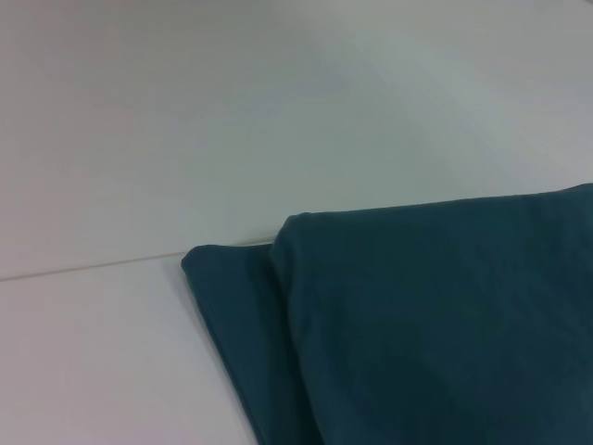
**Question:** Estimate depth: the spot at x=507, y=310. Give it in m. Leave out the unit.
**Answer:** 0.32

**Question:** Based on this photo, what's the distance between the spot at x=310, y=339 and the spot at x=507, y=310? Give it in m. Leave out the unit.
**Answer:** 0.12

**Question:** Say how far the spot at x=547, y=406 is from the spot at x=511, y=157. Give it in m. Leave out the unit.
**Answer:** 0.26

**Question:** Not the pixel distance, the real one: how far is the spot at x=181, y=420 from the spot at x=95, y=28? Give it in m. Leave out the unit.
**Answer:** 0.49

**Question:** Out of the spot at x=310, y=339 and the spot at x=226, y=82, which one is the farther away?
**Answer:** spot at x=226, y=82

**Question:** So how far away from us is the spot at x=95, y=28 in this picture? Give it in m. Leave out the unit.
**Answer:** 0.60

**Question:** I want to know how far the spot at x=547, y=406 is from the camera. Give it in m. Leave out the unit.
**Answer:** 0.27

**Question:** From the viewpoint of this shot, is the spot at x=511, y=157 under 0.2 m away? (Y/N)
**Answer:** N

